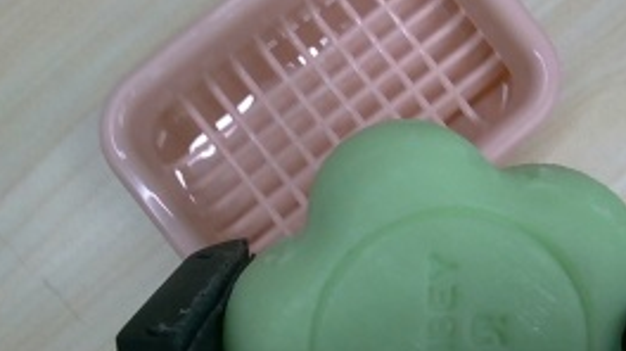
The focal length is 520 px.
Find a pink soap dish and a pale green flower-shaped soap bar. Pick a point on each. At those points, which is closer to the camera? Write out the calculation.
Pink soap dish: at (352, 43), depth ≈ 17.0 cm
Pale green flower-shaped soap bar: at (425, 318), depth ≈ 6.9 cm
Compare the depths: 6.9 < 17.0
Closer: pale green flower-shaped soap bar
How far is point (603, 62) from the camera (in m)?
0.181
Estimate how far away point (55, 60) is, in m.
0.176
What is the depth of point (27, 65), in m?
0.175
